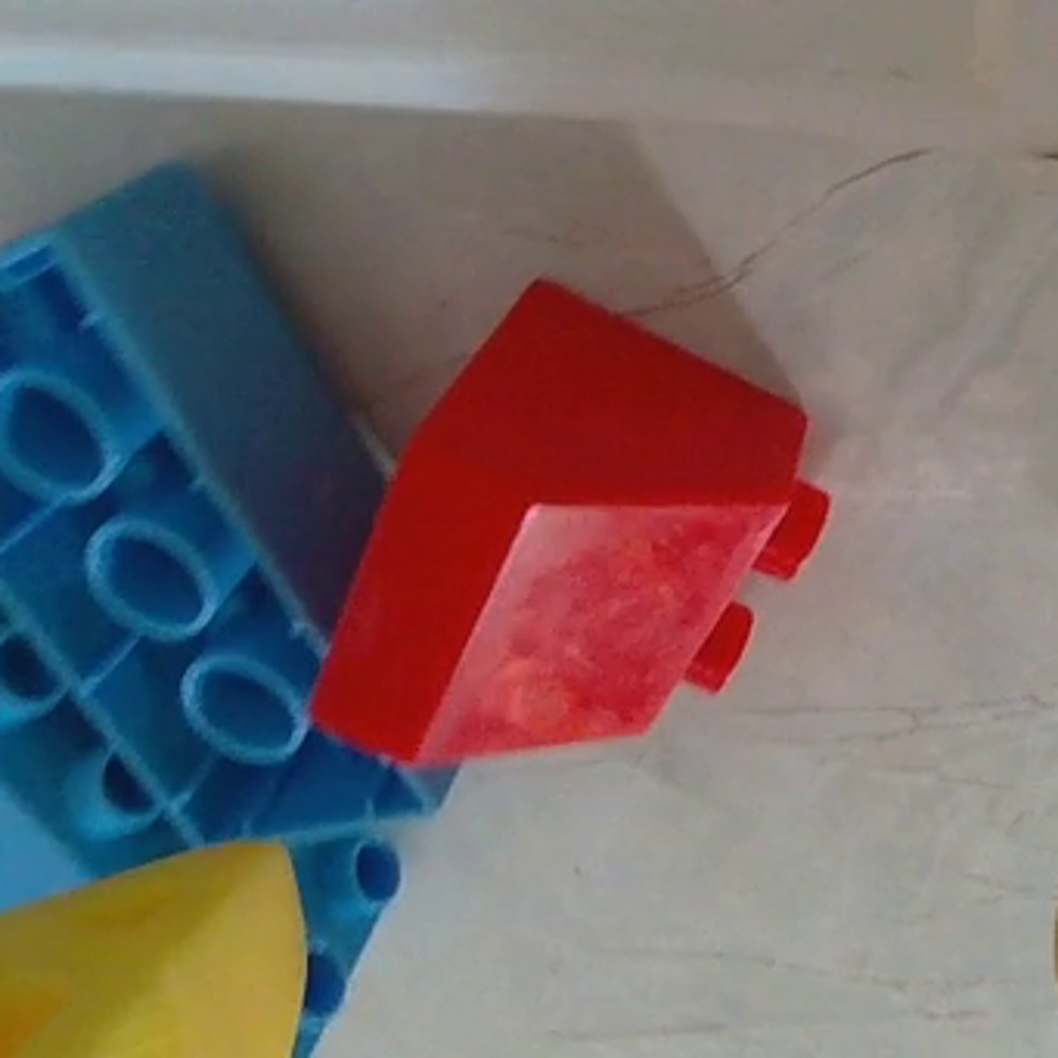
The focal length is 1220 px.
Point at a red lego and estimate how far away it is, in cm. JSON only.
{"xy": [578, 532], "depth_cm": 9.2}
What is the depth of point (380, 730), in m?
0.10
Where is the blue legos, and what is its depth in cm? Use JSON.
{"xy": [113, 547], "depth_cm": 11.3}
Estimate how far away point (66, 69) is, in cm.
11.3
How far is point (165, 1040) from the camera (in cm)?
7.0
